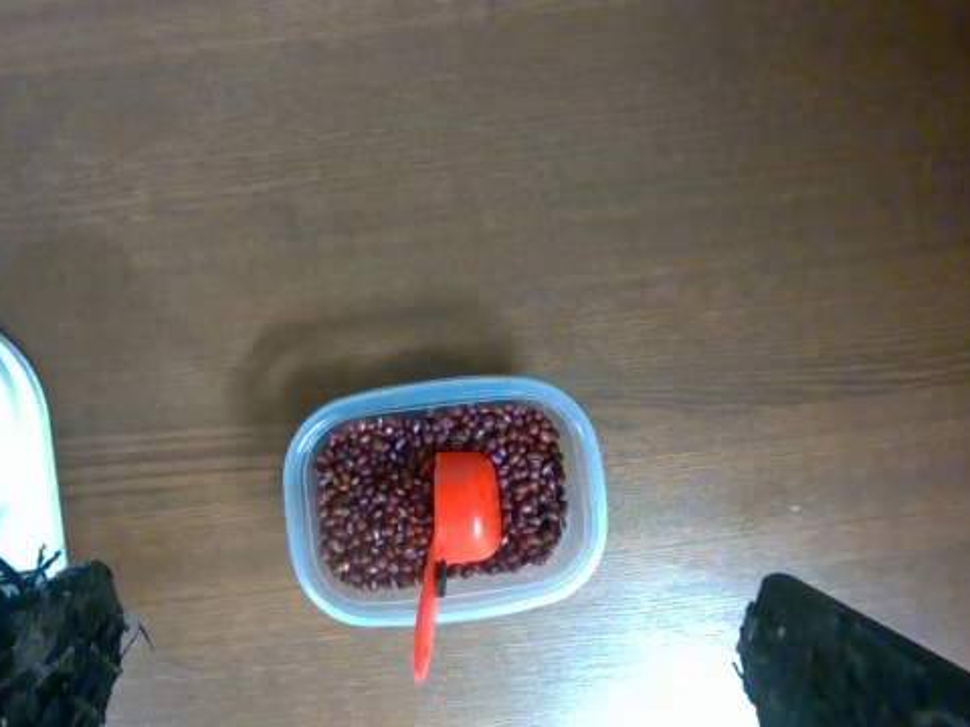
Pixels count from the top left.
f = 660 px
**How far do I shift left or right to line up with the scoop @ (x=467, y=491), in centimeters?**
1.2 to the right

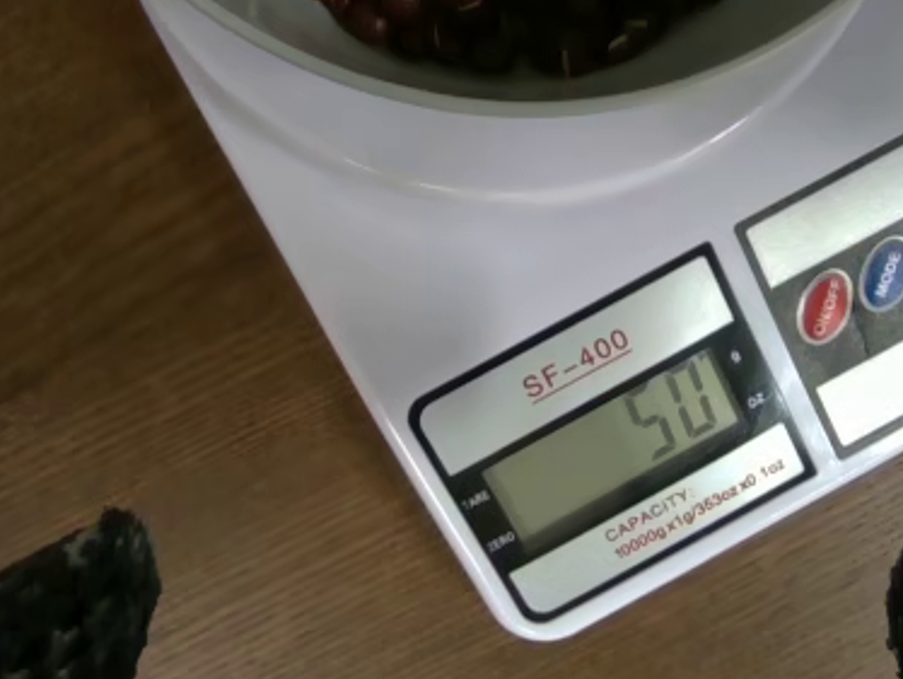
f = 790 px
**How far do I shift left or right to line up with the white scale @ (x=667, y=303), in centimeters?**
2.6 to the right

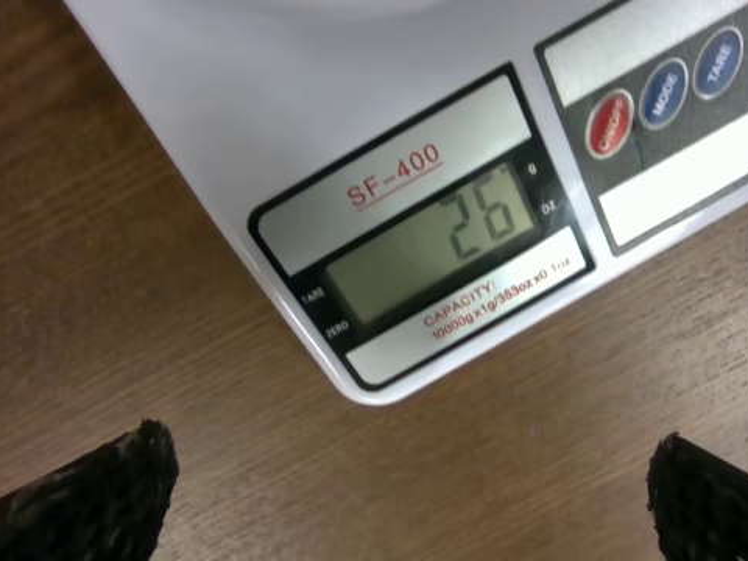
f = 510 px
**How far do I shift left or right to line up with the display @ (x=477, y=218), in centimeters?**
1.4 to the right

